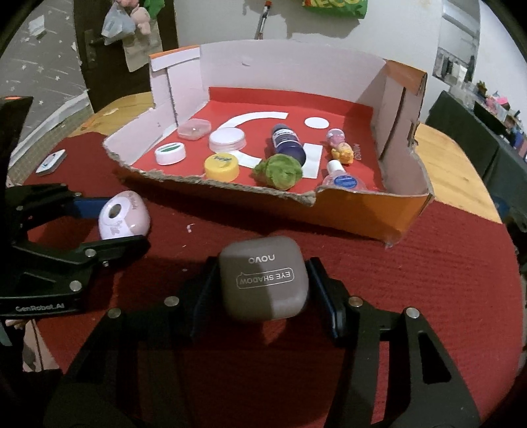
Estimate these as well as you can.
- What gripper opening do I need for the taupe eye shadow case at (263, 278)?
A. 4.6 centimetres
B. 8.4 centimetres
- A
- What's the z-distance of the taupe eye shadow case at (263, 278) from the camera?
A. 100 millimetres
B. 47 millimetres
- A
